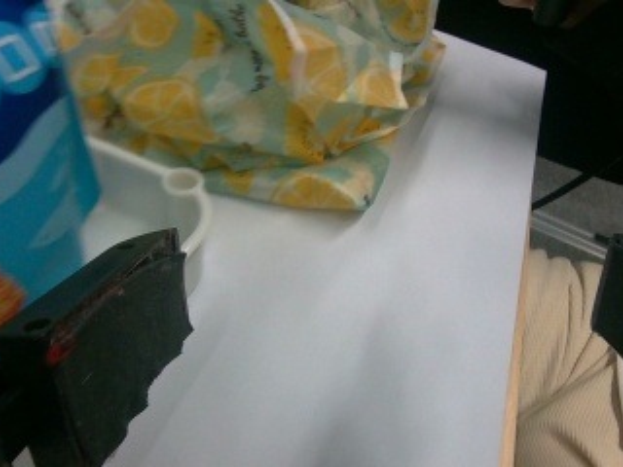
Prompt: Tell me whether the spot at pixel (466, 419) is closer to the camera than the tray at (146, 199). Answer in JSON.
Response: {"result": true}

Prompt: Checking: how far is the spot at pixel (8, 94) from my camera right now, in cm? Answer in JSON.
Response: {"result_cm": 11.2}

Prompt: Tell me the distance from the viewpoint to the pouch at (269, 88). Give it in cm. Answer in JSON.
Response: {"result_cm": 18.1}

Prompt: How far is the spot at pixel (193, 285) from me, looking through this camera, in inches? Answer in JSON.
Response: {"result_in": 7.4}

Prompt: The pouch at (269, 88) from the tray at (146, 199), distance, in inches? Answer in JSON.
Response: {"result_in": 2.9}

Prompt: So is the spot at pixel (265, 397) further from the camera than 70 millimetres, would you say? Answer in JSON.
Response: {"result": true}

